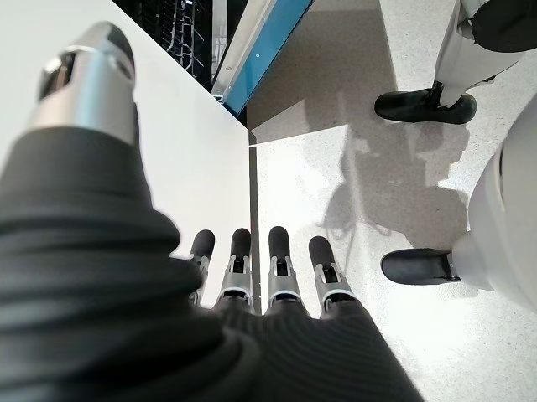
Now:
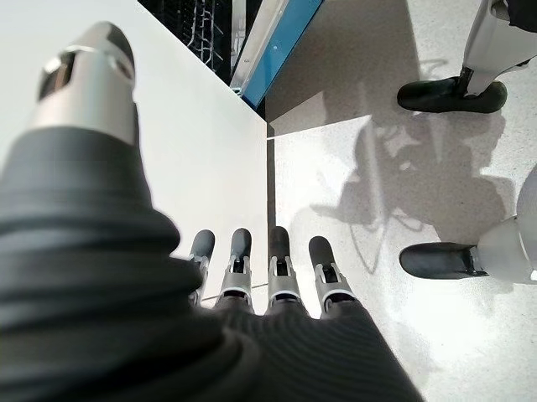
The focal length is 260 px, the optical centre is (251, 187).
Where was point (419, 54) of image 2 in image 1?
[394, 66]
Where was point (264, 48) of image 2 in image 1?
[247, 55]
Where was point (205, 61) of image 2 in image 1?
[186, 67]
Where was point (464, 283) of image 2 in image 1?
[443, 288]
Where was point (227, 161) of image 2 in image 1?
[210, 169]
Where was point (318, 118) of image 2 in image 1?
[299, 126]
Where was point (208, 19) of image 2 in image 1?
[188, 25]
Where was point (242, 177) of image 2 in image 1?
[225, 186]
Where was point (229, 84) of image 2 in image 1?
[210, 90]
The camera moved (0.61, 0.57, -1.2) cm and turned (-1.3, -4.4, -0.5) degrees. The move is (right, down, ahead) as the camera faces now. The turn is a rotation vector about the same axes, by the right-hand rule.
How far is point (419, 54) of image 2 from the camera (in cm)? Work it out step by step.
Match in image 1: (394, 66)
Lens distortion: small
Corrected for the turn = (394, 66) rotated by (1.3, 4.4, 0.5) degrees = (424, 54)
Disparity in x = 424 - 419 = 5 px, too small to triangulate
Depth by eye: about 58.5 cm
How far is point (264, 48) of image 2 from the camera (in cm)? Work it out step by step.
Match in image 1: (247, 55)
Lens distortion: small
Corrected for the turn = (247, 55) rotated by (1.3, 4.4, 0.5) degrees = (268, 47)
Disparity in x = 268 - 264 = 4 px, too small to triangulate
Depth by eye: about 44.0 cm
